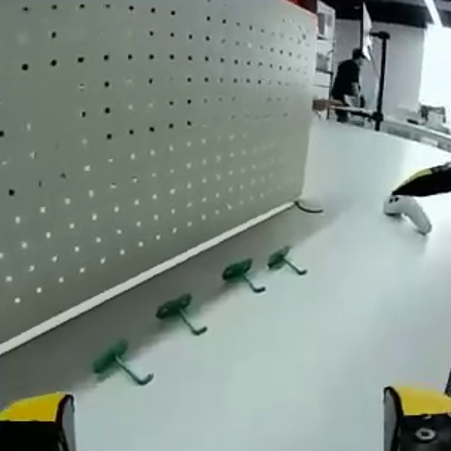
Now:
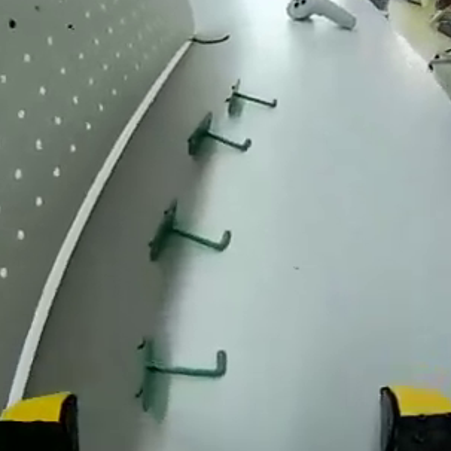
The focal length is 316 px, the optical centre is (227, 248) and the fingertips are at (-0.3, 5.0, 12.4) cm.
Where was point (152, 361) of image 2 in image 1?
[118, 356]
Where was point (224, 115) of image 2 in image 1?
[264, 266]
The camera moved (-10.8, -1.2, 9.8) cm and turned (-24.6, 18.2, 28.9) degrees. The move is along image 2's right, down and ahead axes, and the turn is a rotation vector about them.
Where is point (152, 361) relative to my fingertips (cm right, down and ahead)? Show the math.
Same point in image 1: (118, 356)
Lens distortion: large, but it has little effect on this depth
Without the rotation = (118, 356) rotated by (24.6, -18.2, -28.9) degrees = (48, 293)
Parallax in x = 48 - 152 = -104 px
Pixels from centre = 48 - 227 = -179 px
Depth = (focal length * move right - pixels from centre * move ahead) / parallax = (316 * (-10.8) - (-179) * 9.8) / (-104) = (-3412.8 - (-1754.2)) / (-104) = -1658.6 / (-104) = 15.9 cm
Right of the camera: about -4.1 cm
Down from the camera: about 6.1 cm
Offset = (right, down, depth) - fingertips = (-4.1, 6.1, 15.9) - (-0.3, 5.0, 12.4) = (-3.8, 1.1, 3.5) cm
Would the fingertips close on that exact spot? no
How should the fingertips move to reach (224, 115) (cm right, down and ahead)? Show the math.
Same point in image 1: (264, 266)
Lens distortion: small
Without the rotation = (264, 266) rotated by (24.6, -18.2, -28.9) degrees = (132, 133)
Parallax in x = 132 - 224 = -92 px
Pixels from centre = 132 - 227 = -95 px
Depth = (focal length * move right - pixels from centre * move ahead) / parallax = (316 * (-10.8) - (-95) * 9.8) / (-92) = (-3412.8 - (-931)) / (-92) = -2481.8 / (-92) = 27.0 cm
Right of the camera: about -0.3 cm
Down from the camera: about -12.2 cm
Offset = (right, down, depth) - fingertips = (-0.3, -12.2, 27.0) - (-0.3, 5.0, 12.4) = (0.0, -17.2, 14.6) cm
Would the fingertips close on that exact spot? no
